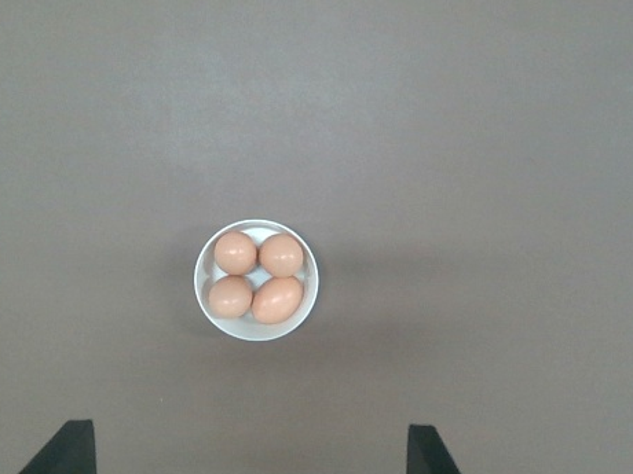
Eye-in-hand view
- how far do the fingers have to go forward to get to the bowl @ (255,279)
1. 195 mm 2. 376 mm 3. 722 mm 4. 1389 mm
- 2
- Is the bowl @ (255,279) on the gripper's right or left side?
1. right 2. left
- 2
